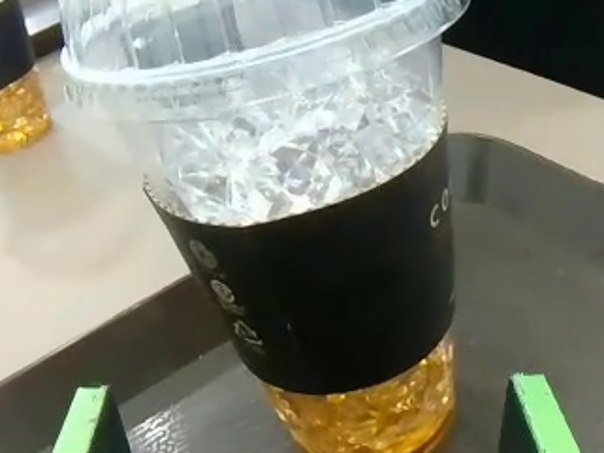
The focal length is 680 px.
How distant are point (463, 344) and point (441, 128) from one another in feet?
0.412

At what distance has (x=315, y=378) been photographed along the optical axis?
0.170m

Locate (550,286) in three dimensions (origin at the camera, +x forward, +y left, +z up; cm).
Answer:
(25.8, -9.8, -2.5)

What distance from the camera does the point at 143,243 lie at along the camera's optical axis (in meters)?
0.355

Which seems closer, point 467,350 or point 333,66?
point 333,66

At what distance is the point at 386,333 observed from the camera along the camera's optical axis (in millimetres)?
163

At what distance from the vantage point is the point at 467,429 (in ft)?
0.713

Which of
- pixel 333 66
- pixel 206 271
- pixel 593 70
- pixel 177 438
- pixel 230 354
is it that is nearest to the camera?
pixel 333 66

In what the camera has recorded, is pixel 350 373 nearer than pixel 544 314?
Yes

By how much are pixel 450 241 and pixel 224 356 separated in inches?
5.26

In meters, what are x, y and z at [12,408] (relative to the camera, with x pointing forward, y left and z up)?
(0.249, 0.116, -0.073)

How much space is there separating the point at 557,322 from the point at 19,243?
0.303m

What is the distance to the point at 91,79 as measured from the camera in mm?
125

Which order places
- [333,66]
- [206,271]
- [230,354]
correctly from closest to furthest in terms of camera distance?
[333,66] → [206,271] → [230,354]

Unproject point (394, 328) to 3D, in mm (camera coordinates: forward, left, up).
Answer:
(163, -22, -25)

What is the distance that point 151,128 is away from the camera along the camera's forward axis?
0.128m

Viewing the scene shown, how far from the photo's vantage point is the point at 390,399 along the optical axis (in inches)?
7.13

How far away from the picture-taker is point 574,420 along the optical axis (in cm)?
20.8

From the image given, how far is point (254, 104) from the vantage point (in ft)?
0.387

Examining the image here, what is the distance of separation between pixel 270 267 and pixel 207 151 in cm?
3.0

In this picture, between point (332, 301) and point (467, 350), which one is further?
point (467, 350)

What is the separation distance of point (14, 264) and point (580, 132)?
0.323 m

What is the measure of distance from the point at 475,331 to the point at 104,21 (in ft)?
0.595
